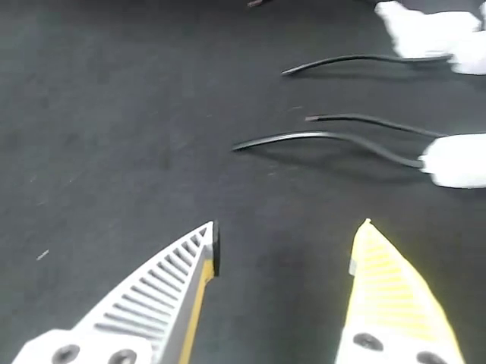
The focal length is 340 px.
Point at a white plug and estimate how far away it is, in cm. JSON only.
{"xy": [456, 161], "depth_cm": 21.2}
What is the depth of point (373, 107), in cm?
25.4
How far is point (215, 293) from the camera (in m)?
0.186
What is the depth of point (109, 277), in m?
0.188
